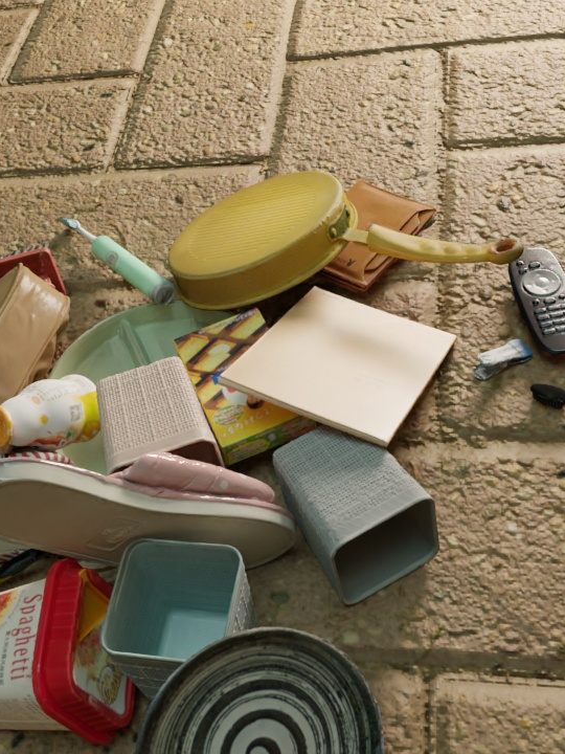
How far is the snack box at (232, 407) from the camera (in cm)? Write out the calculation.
Opposite edges: (218, 321), (273, 449)
True span ≈ 12.6 cm
Apparent span = sqrt((273 - 218)^2 + (449 - 321)^2) = 139 px
Focal length ≈ 960 px
Distance from the camera = focal length * true span / apparent span = 960 * 12.6 / 139 = 87.0 cm
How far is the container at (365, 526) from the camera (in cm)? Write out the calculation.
Opposite edges: (313, 429), (400, 579)
True span ≈ 13.8 cm
Apparent span = sqrt((400 - 313)^2 + (579 - 429)^2) = 173 px
Distance from the camera = focal length * true span / apparent span = 960 * 13.8 / 173 = 76.6 cm
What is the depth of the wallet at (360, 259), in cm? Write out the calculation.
Opposite edges: (393, 193), (356, 292)
True span ≈ 11.0 cm
Apparent span = sqrt((393 - 356)^2 + (292 - 193)^2) = 106 px
Distance from the camera = focal length * true span / apparent span = 960 * 11.0 / 106 = 99.6 cm
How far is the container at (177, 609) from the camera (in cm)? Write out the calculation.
Opposite edges: (151, 539), (151, 698)
True span ≈ 11.8 cm
Apparent span = 698 - 539 = 159 px
Distance from the camera = focal length * true span / apparent span = 960 * 11.8 / 159 = 71.2 cm
